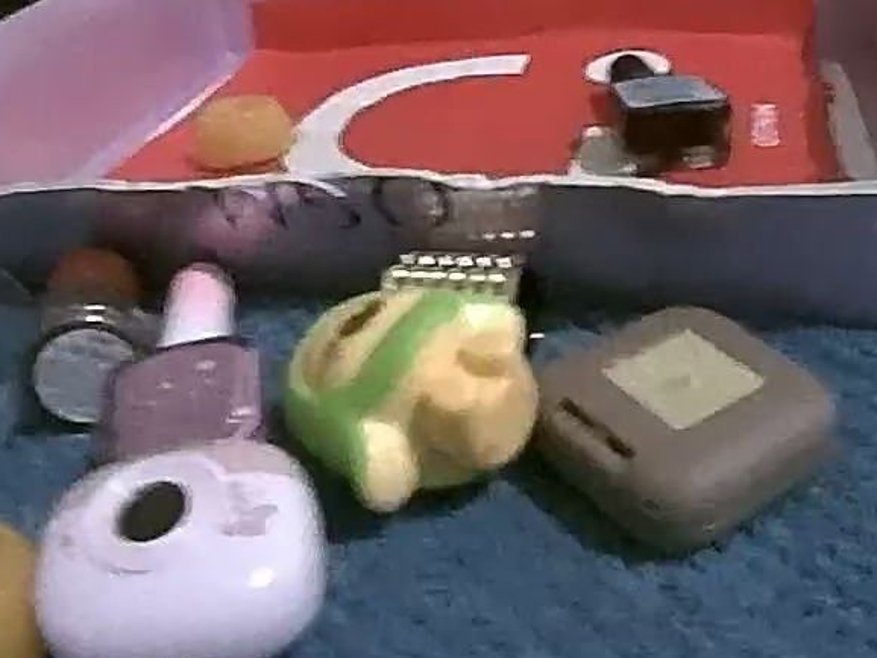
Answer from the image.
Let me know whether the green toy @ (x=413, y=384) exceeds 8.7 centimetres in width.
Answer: no
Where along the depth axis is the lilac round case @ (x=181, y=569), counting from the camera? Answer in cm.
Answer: Roughly 13.7 centimetres from the viewpoint.
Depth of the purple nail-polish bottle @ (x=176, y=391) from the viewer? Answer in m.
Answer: Roughly 0.179 metres from the viewpoint.
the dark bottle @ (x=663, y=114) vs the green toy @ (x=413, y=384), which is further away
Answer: It's the dark bottle.
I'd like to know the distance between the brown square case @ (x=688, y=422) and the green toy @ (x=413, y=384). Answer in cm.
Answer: Close to 4.8 centimetres.
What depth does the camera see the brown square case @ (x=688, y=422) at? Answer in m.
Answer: About 0.160 metres.
